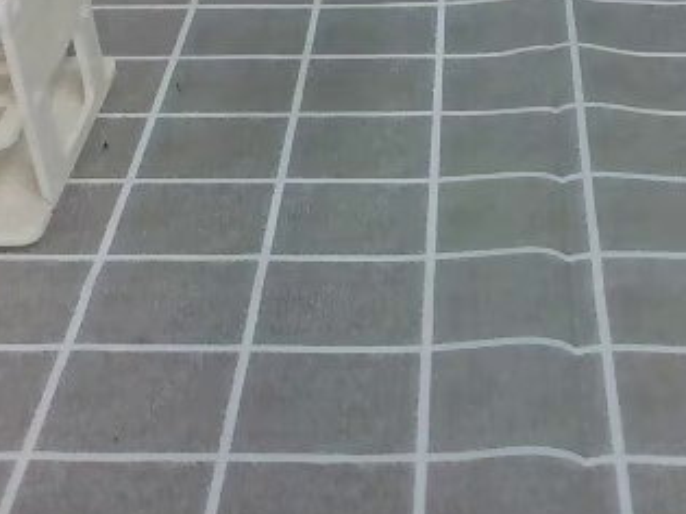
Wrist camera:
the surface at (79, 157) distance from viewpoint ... 421 millimeters
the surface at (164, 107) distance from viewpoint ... 442 millimeters
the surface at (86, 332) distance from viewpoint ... 352 millimeters
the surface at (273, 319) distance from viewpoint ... 352 millimeters
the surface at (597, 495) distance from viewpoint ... 297 millimeters
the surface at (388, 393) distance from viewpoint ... 327 millimeters
